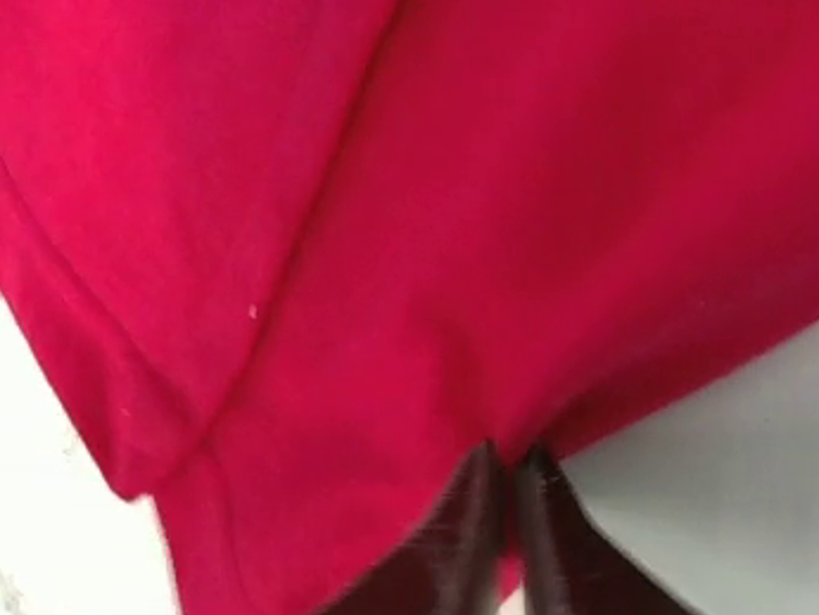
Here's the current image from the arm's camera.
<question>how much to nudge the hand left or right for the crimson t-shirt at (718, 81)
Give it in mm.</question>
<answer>right: 27</answer>
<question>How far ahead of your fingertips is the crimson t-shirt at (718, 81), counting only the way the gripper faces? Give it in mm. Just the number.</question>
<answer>20</answer>
